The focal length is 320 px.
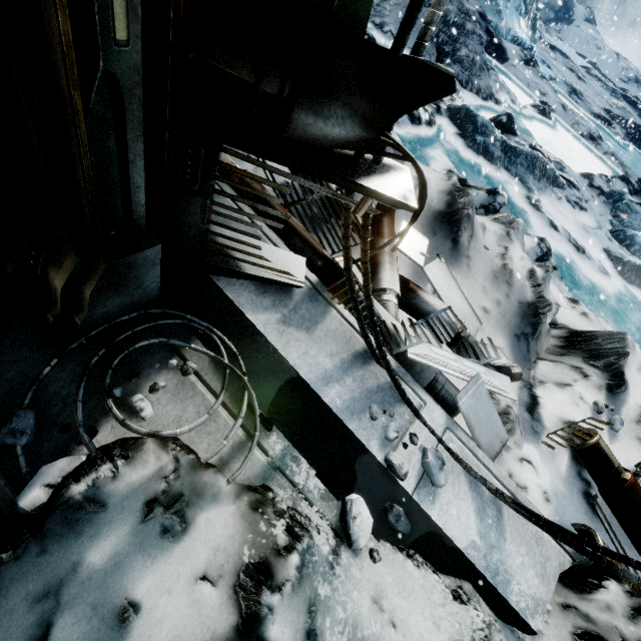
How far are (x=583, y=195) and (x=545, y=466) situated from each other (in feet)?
35.3

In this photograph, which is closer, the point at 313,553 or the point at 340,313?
the point at 313,553

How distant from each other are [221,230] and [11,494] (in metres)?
1.47

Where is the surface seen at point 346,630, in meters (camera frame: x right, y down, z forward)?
(0.10, 1.16, 1.20)

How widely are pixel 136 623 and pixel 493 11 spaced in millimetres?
27983

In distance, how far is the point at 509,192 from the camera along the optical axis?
8.12m

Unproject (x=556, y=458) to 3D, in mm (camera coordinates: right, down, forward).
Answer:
(1969, 1150, 2676)

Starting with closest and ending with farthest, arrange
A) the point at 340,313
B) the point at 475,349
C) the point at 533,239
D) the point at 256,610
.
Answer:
1. the point at 256,610
2. the point at 340,313
3. the point at 475,349
4. the point at 533,239

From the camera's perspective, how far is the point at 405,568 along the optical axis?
146cm

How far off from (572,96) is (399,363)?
28.5 meters

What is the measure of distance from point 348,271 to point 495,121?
1060 centimetres

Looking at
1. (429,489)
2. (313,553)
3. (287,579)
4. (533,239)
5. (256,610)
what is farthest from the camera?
(533,239)

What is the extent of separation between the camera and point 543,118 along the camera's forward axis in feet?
45.9

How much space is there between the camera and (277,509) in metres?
1.32

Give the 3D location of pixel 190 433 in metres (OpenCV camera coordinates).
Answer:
(-0.57, 0.50, 1.42)

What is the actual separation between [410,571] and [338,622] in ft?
1.43

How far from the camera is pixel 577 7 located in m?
52.7

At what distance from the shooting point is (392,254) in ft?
8.83

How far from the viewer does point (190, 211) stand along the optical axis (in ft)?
4.82

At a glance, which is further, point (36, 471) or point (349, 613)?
point (349, 613)

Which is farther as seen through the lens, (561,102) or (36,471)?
(561,102)

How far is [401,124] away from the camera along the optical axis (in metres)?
6.94

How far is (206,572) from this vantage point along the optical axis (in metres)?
1.10
